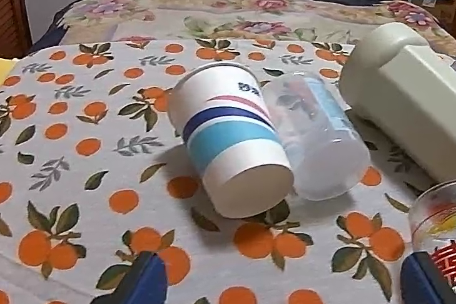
A grasp on the striped paper cup requires a jaw opening of about 2.1 in.
From the viewpoint of this photo, the striped paper cup is 8.9 in away.
At full length, the striped paper cup measures close to 4.0 in.
